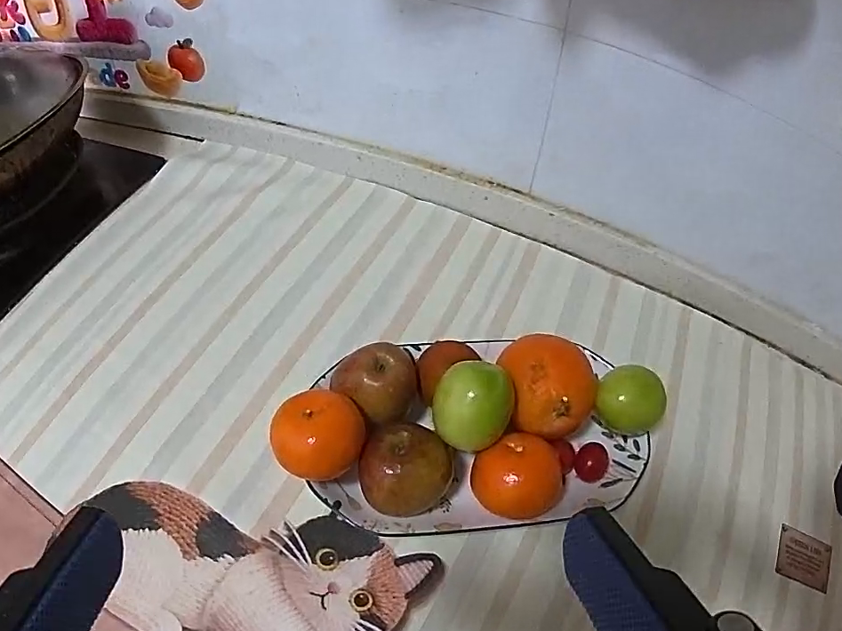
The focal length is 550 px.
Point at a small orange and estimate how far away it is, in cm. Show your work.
Position in the image: (315, 435)
Edge pixels: (272, 416), (361, 452)
Apparent size = sqrt((361 - 272)^2 + (452 - 416)^2) = 96 px
Actual size ≈ 6.3 cm
Depth = focal length * actual size / apparent size = 550 * 6.3 / 96 = 36.1 cm
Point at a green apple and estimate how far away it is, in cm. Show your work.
Position in the image: (473, 404)
Edge pixels: (451, 446), (493, 363)
Apparent size = sqrt((493 - 451)^2 + (446 - 363)^2) = 93 px
Actual size ≈ 6.0 cm
Depth = focal length * actual size / apparent size = 550 * 6.0 / 93 = 35.5 cm
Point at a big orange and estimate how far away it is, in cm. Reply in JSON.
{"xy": [545, 385], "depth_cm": 35.6}
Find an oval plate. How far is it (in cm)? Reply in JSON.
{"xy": [635, 460], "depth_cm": 37.6}
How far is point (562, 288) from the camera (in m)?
0.511
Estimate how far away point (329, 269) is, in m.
0.531
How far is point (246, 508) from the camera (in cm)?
39.3
